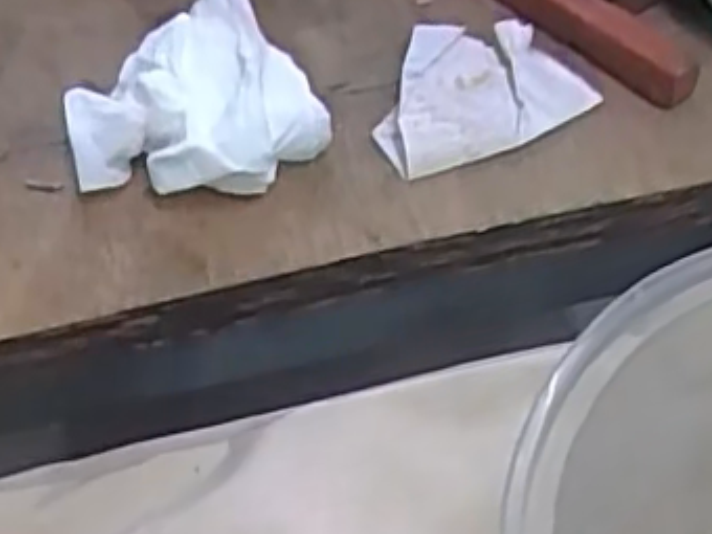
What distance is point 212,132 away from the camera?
0.26 m

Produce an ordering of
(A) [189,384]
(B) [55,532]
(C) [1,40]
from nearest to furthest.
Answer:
(B) [55,532], (A) [189,384], (C) [1,40]

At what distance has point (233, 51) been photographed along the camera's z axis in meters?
0.27

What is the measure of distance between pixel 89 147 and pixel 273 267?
5.0cm

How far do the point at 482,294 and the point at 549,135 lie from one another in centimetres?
4.1

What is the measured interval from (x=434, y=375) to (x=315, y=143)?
6.0 centimetres

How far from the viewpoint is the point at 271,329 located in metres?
0.26

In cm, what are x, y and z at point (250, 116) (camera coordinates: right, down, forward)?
(-2.2, -3.2, 25.4)

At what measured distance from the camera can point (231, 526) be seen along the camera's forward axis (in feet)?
0.78

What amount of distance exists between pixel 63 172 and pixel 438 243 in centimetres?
8.7

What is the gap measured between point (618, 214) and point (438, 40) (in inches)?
2.44

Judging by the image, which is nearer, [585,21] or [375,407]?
[375,407]

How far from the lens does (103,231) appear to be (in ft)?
0.86

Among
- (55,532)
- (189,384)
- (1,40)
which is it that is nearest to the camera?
(55,532)

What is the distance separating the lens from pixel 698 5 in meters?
0.31

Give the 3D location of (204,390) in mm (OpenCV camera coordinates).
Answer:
(-35, 29, 277)

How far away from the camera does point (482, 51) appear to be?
286 mm

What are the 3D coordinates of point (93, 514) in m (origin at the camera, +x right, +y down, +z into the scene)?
(-0.054, 0.051, 0.248)

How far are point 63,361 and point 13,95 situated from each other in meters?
0.07

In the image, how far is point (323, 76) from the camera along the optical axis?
0.968 feet

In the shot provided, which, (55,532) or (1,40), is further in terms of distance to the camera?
(1,40)

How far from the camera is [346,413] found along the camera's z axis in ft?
0.83

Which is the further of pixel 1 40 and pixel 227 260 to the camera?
pixel 1 40
